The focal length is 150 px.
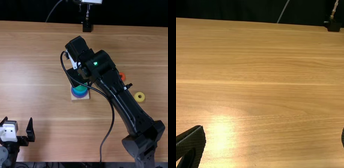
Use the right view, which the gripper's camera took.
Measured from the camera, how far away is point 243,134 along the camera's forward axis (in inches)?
8.93

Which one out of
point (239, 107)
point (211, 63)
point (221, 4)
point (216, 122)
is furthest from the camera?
point (221, 4)

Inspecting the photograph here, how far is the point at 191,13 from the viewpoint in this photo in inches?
22.87

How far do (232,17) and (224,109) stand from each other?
0.45 m

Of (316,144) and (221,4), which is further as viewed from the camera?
(221,4)

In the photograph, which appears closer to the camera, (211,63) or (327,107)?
(327,107)

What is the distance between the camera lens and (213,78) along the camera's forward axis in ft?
1.06

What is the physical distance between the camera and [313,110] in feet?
0.86

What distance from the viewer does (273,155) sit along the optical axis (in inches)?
8.02

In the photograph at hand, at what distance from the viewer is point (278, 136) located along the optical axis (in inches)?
8.80

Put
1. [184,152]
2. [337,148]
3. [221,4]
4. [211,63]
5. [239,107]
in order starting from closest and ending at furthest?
[184,152], [337,148], [239,107], [211,63], [221,4]

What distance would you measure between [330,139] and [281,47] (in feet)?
0.96

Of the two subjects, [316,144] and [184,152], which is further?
[316,144]

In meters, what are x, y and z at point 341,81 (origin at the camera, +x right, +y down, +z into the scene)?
(0.189, -0.006, 0.323)

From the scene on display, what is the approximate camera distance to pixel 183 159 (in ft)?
0.22

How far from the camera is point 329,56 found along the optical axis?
0.40m

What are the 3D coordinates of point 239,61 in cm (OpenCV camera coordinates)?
(-5.0, -5.6, 37.1)

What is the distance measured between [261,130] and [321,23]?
0.54 metres

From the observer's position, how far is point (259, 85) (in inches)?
12.21

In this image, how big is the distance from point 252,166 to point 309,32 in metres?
0.49

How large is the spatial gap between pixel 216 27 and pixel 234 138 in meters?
0.42

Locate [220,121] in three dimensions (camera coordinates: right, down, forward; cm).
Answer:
(-6.4, 6.1, 24.4)

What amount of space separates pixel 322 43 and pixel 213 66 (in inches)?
13.54
